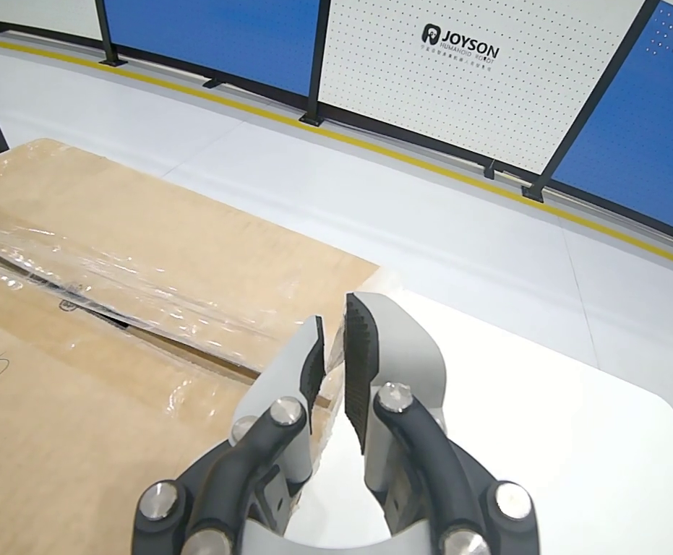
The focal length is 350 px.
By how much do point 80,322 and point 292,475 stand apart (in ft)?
0.554

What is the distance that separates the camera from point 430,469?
6.8cm

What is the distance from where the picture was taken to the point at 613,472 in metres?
0.333

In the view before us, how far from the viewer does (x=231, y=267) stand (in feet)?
0.740

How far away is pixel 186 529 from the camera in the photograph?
5.9 centimetres

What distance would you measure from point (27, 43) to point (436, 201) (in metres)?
2.857

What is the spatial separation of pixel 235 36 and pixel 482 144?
1.532 m

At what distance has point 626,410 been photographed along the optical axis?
1.287 feet

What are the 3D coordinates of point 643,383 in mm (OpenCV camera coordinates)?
(1156, 403, 1208)

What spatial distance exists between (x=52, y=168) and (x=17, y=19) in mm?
3151

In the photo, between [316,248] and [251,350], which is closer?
[251,350]

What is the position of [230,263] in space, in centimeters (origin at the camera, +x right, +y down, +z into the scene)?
(-6.9, -0.6, 22.7)

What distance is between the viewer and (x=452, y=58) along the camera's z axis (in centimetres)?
185.6

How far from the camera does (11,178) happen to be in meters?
0.255

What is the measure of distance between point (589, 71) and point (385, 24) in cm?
107.2

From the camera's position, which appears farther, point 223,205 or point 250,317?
point 223,205

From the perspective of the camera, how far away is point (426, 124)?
211.0 cm

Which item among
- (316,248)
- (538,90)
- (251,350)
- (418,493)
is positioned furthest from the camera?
(538,90)

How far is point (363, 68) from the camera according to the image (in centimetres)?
201.5

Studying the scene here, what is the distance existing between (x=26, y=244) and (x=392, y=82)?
2160 millimetres

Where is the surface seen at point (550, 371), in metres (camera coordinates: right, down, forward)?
(0.264, 0.120, 0.415)

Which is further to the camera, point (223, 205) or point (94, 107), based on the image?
point (94, 107)

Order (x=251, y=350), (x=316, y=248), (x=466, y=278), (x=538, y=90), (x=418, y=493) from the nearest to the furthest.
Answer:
(x=418, y=493) → (x=251, y=350) → (x=316, y=248) → (x=466, y=278) → (x=538, y=90)
